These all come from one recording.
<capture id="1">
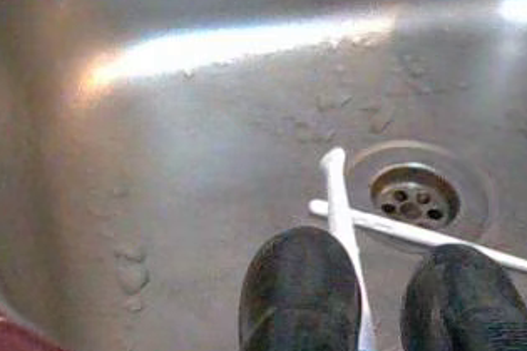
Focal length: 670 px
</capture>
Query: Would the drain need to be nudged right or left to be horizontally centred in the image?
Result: left
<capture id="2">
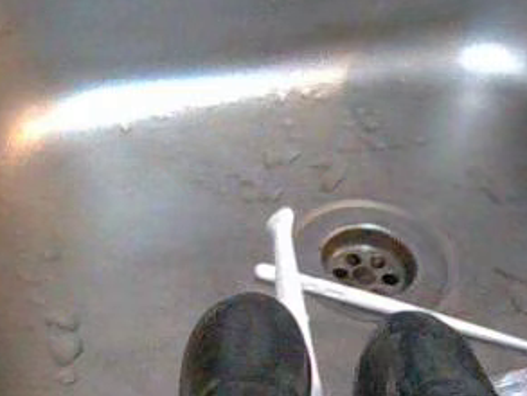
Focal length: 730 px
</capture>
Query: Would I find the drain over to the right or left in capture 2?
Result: right
